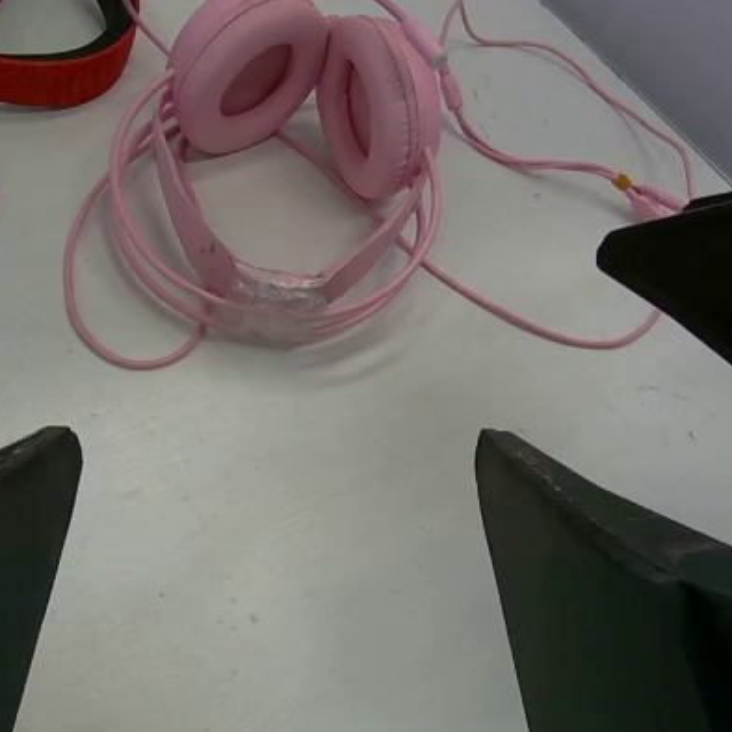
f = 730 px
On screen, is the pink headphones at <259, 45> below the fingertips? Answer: No.
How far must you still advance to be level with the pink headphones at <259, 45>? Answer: The pink headphones at <259, 45>: 0.307 m.
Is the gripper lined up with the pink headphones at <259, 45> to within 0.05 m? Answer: No.
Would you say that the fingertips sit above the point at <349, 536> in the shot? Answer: Yes.
